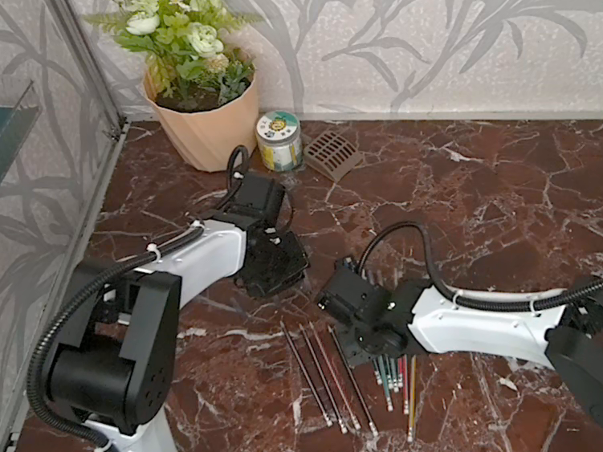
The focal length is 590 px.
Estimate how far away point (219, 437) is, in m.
0.837
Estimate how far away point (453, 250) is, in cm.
103.1
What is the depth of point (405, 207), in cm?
109.4
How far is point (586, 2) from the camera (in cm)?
106.7
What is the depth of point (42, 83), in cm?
102.3
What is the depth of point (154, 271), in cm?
52.4
